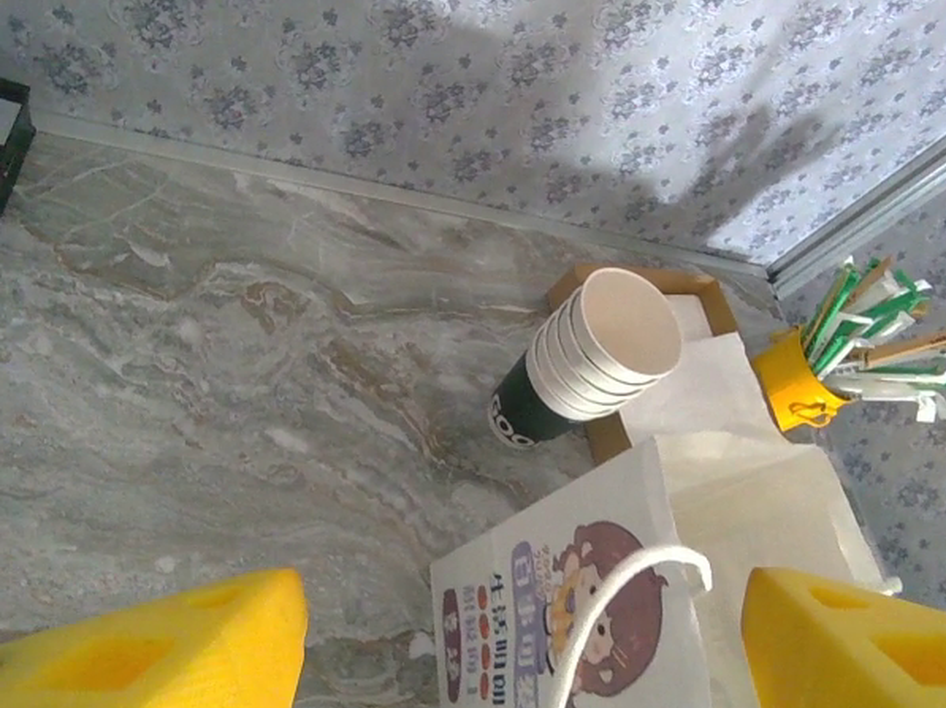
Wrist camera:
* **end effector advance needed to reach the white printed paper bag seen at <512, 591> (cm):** 19.6
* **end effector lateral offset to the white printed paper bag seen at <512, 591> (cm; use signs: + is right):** -0.5
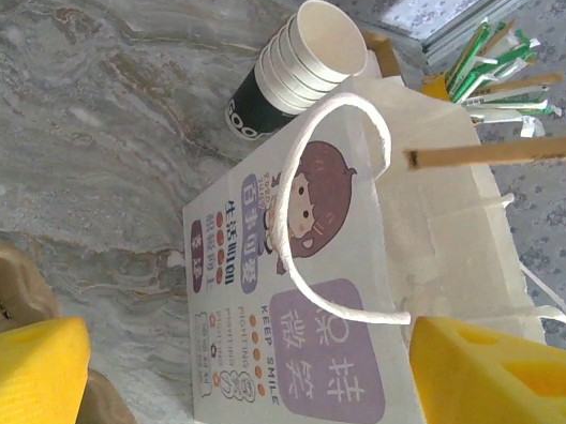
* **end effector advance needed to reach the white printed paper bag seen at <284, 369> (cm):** 12.0
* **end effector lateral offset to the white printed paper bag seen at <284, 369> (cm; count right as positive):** +2.4
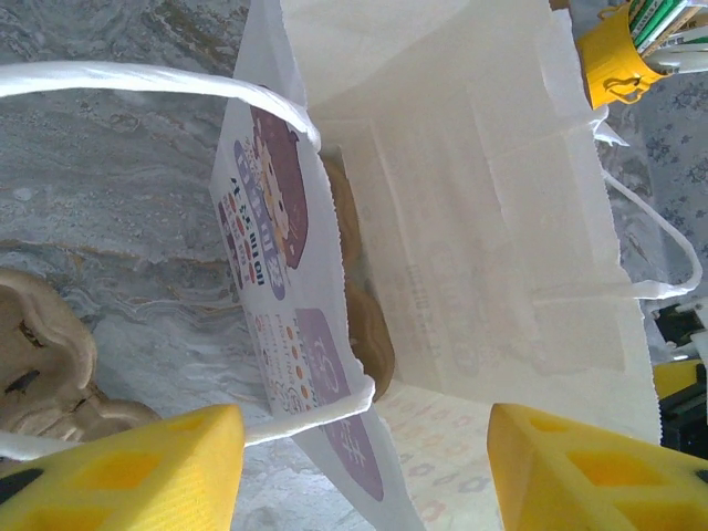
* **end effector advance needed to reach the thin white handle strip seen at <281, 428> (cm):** 3.0
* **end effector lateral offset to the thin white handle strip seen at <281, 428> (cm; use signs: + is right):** -2.6
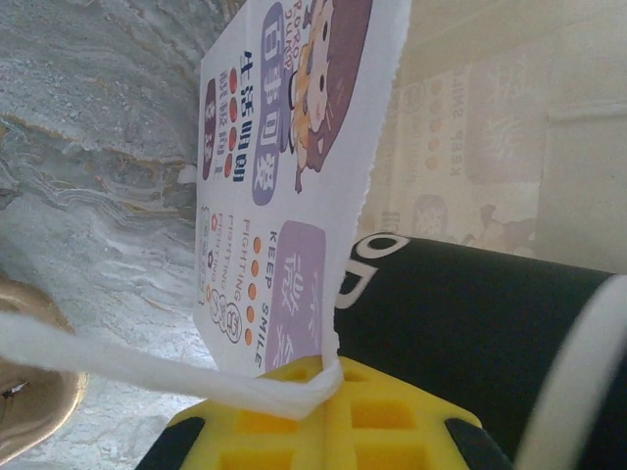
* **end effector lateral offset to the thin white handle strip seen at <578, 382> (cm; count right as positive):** +5.4
